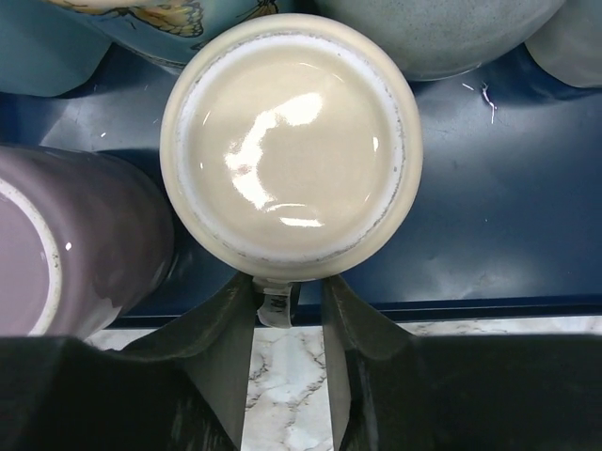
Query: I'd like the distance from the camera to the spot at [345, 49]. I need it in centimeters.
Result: I'd say 10.2 centimeters.
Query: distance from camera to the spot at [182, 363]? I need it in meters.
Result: The depth is 0.056 meters.
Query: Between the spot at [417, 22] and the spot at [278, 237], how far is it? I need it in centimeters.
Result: It comes to 7.9 centimeters.
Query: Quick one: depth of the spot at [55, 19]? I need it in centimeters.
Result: It's about 14.1 centimeters away.
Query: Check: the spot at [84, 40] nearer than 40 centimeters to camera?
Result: yes
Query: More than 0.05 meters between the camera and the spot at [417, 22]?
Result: yes
